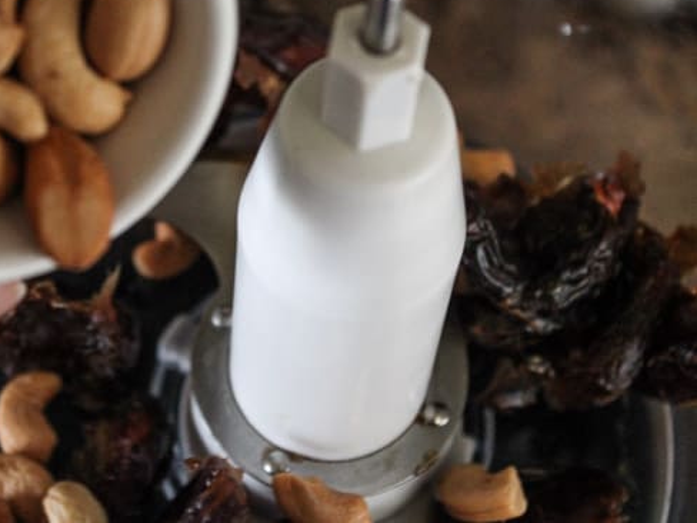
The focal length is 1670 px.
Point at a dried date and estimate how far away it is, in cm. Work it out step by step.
Location: (547, 249)
Endpoints: (469, 282), (637, 212)
Span in pixels = sqrt((637 - 469)**2 + (282 - 212)**2) = 182 px
Physical span ~ 3.8 cm
Distance from the camera = focal length * physical span / span in pixels = 1670 * 3.8 / 182 = 34.9 cm
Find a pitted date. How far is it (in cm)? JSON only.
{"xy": [67, 342], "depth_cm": 35.6}
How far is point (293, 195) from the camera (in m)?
0.288
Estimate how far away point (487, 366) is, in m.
0.373
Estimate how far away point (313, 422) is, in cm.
33.3
